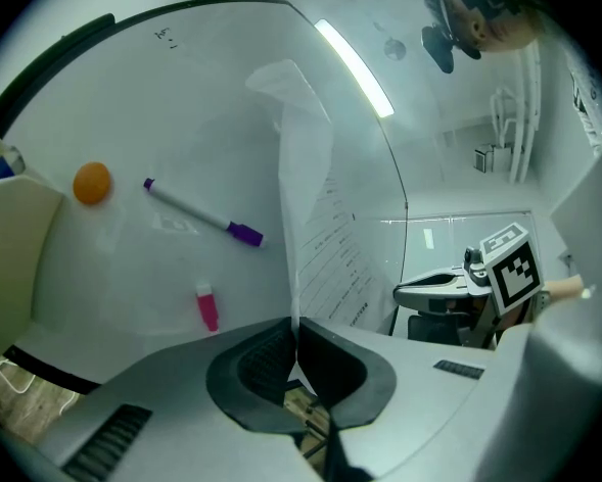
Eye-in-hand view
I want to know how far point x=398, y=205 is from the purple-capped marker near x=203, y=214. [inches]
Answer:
34.2in
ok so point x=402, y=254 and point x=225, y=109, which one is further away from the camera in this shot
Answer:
point x=402, y=254
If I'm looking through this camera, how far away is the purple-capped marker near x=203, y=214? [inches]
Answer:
4.5in
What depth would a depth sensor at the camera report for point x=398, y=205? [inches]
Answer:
28.8in
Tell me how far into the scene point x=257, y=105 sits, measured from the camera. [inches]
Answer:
5.8in
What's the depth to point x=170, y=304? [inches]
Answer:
3.7in
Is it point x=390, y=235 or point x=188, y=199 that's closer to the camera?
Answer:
point x=188, y=199
